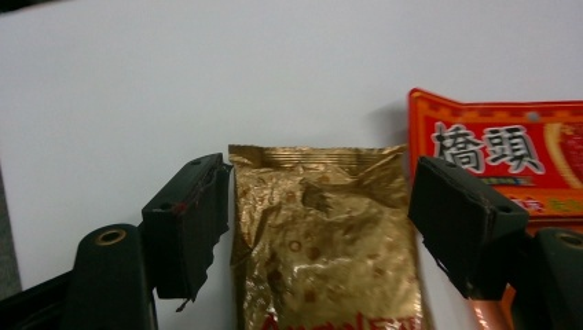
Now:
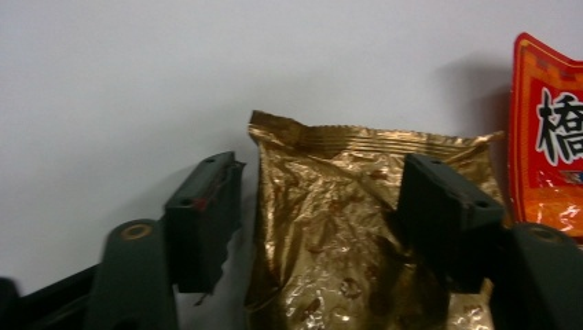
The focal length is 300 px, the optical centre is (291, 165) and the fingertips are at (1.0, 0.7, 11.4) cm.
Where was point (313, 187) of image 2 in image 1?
[275, 189]
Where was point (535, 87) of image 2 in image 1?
[429, 122]
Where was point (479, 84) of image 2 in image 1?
[399, 121]
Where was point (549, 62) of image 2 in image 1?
[441, 105]
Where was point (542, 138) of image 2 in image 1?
[439, 155]
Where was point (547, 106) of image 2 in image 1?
[441, 134]
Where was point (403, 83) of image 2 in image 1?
[345, 123]
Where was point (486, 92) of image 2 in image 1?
[403, 127]
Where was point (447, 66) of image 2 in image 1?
[377, 111]
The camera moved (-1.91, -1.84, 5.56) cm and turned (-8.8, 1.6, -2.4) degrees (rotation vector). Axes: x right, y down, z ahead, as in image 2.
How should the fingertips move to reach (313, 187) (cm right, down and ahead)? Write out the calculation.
In image 1: (275, 189)
Lens distortion: small
With the camera's turn undone = (275, 189) rotated by (8.8, -1.6, 2.4) degrees = (267, 142)
Parallax in x = 267 - 313 = -46 px
Pixels from centre = 267 - 291 = -24 px
Depth = (focal length · move right - pixels from centre · move ahead) / parallax = (300 · (-1.91) - (-24) · 5.56) / (-46) = (-573 - (-133.44)) / (-46) = -439.56 / (-46) = 9.6 cm
Right of the camera = (x - centre x) · depth / focal length = (313 - 291) · 9.6 / 300 = 0.7 cm
Down from the camera = (y - centre y) · depth / focal length = (187 - 165) · 9.6 / 300 = 0.7 cm
Offset = (right, down, depth) - fingertips = (0.7, 0.7, 9.6) - (1.0, 0.7, 11.4) = (-0.3, 0.0, -1.8) cm
Between the fingers? yes
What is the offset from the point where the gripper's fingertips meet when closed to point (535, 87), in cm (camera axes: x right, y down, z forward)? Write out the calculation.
In image 1: (429, 122)
Lens distortion: small
With the camera's turn undone = (429, 122) rotated by (8.8, -1.6, 2.4) degrees = (426, 80)
Parallax in x = 426 - 535 = -109 px
Pixels from centre = 426 - 291 = 135 px
Depth = (focal length · move right - pixels from centre · move ahead) / parallax = (300 · (-1.91) - 135 · 5.56) / (-109) = (-573 - 750.6) / (-109) = -1323.6 / (-109) = 12.1 cm
Right of the camera ≈ 10.0 cm
Down from the camera ≈ -3.2 cm
Offset = (right, down, depth) - fingertips = (10.0, -3.2, 12.1) - (1.0, 0.7, 11.4) = (9.0, -3.9, 0.7) cm
Between the fingers? no
